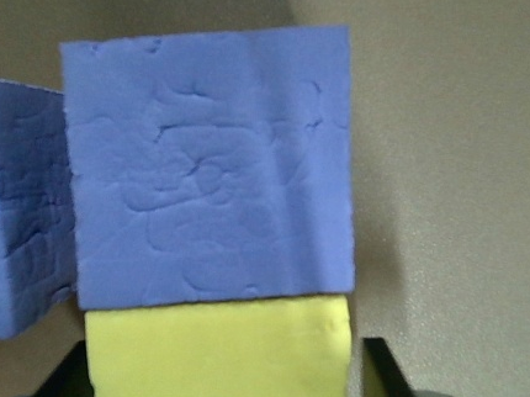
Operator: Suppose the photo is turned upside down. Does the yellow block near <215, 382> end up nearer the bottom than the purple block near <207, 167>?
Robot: No.
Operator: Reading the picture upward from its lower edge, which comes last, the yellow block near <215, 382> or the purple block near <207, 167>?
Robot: The purple block.
